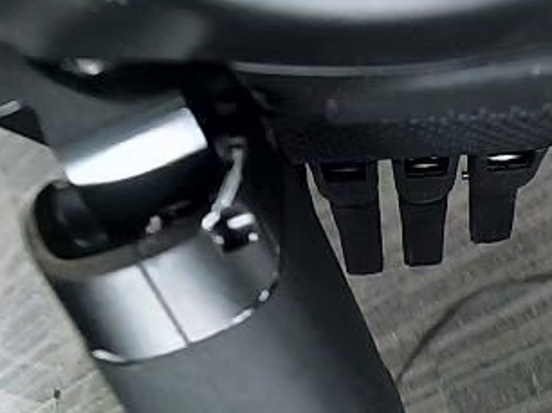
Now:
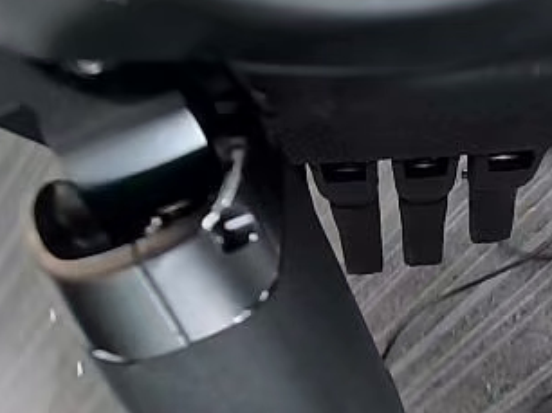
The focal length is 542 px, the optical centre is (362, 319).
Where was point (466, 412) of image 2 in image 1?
[505, 398]
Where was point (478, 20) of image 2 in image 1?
on the gripper
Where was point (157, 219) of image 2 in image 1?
on the gripper
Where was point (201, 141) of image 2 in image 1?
on the gripper
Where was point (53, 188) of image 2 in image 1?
on the gripper
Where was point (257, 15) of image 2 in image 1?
on the gripper
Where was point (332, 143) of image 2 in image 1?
on the gripper
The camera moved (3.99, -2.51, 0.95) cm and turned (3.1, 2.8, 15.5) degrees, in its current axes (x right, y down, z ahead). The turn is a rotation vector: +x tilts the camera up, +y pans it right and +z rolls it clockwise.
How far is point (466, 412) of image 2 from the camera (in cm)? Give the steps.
Same point in image 1: (505, 398)
Lens distortion: small
Without the rotation = (505, 398) rotated by (-3.1, -2.8, -15.5) degrees = (498, 389)
Shift in x = 498 - 466 = 32 px
Pixels from centre = 498 - 362 = 136 px
Depth = (focal length * move right - pixels from centre * move ahead) / shift = (542 * 3.99 - 136 * 0.95) / 32 = (2162.58 - 129.2) / 32 = 2033.38 / 32 = 63.5 cm
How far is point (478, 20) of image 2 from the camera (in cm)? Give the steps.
Same point in image 1: it moves with the camera, so can't triangulate
Depth: about 4.9 cm
